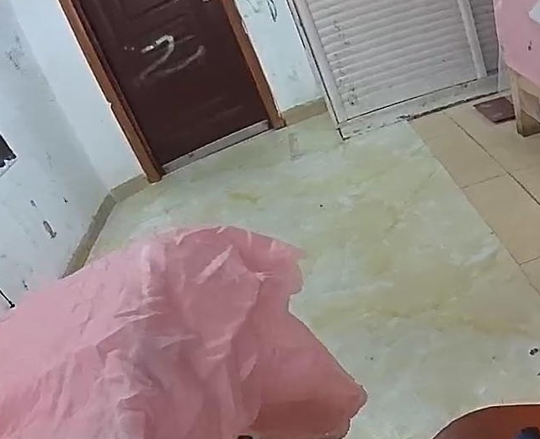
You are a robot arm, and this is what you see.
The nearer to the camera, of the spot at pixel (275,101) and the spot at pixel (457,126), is the spot at pixel (457,126).
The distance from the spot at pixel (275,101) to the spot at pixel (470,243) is 6.1 feet.
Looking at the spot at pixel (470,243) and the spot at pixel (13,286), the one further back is the spot at pixel (13,286).
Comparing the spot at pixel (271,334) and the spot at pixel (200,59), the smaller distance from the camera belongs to the spot at pixel (271,334).
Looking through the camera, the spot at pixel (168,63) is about 9.6 feet away.
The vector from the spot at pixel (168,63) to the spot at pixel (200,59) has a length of 0.6 feet.
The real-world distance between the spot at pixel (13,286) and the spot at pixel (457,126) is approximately 6.6 feet.
